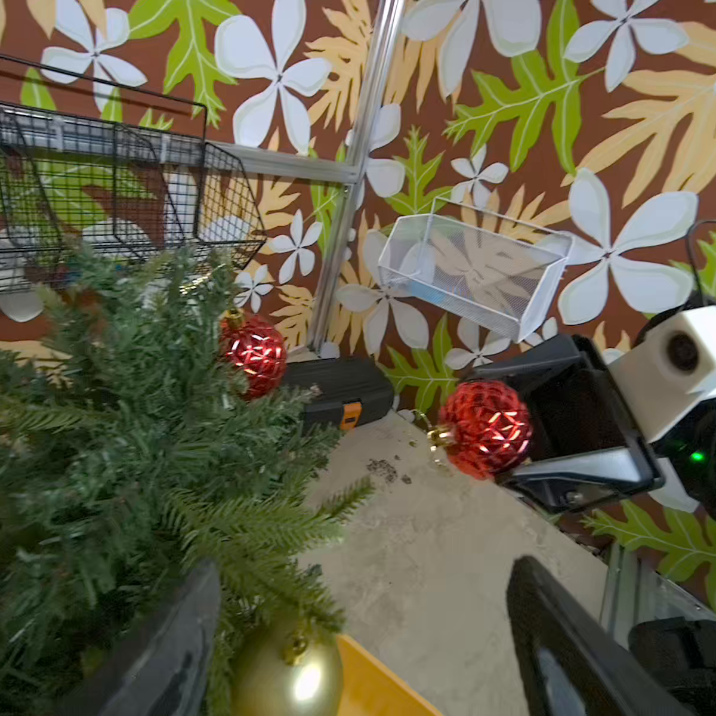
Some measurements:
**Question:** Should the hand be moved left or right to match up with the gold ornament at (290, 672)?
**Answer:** left

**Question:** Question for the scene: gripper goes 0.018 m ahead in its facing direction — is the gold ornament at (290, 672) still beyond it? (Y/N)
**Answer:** Y

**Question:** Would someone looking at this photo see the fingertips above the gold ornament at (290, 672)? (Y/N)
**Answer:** Y

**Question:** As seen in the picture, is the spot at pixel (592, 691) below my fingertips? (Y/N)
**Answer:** Y

